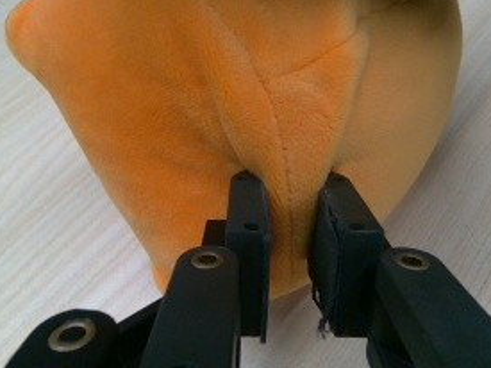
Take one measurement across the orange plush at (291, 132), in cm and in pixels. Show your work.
True size ≈ 11.1 cm
Endpoints: (74, 132), (440, 132)
Size in pixels = 440 - 74 = 366 px
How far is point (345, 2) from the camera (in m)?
0.083
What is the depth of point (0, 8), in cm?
35.3
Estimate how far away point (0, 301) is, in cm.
16.9
